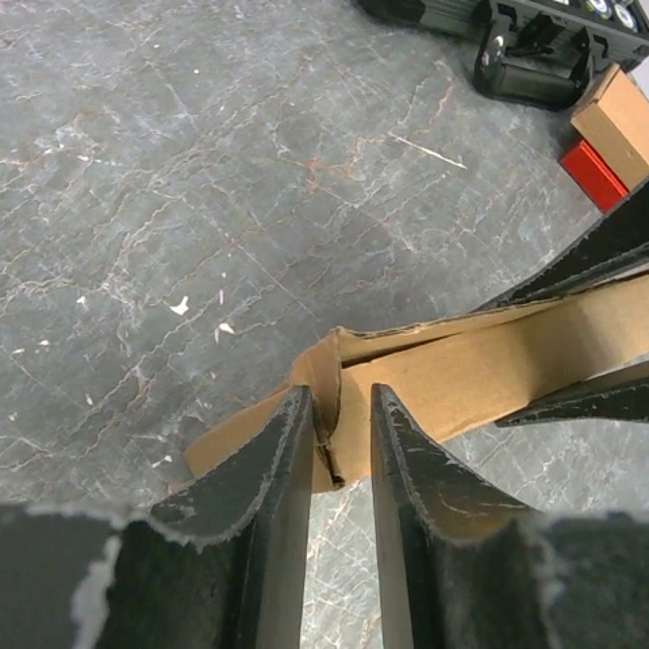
Which side of the small cardboard box at (468, 365) would you tap to send it away from the middle of the picture, left or right?
Answer:
left
Would a small pan to the left move the small cardboard box at (468, 365) closer to the edge of the picture?
Answer:
yes
